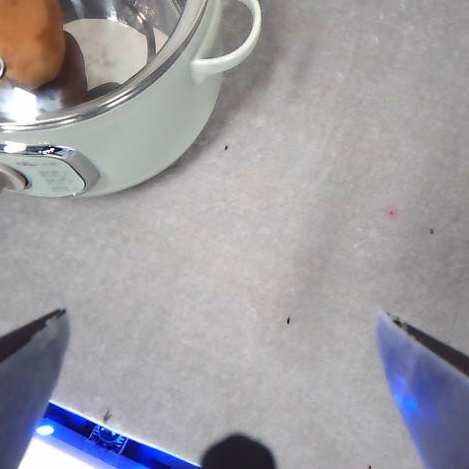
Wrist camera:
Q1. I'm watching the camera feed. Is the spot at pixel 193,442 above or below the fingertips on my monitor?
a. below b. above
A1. a.

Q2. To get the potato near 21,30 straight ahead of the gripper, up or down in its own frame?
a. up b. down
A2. a.

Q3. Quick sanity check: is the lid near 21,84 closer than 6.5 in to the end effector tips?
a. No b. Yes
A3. a.

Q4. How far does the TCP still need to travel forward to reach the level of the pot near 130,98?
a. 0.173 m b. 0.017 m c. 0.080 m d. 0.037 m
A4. a.

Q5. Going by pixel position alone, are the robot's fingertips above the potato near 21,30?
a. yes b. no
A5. b.

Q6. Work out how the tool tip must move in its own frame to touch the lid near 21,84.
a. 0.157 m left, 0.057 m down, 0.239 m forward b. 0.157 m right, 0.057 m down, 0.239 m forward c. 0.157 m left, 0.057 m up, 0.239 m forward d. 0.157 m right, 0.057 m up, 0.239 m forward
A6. c.

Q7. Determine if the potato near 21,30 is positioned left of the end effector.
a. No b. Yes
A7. b.

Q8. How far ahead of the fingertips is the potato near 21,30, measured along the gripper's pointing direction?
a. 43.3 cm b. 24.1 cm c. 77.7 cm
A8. b.

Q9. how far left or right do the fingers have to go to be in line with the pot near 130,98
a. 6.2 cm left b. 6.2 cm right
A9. a.

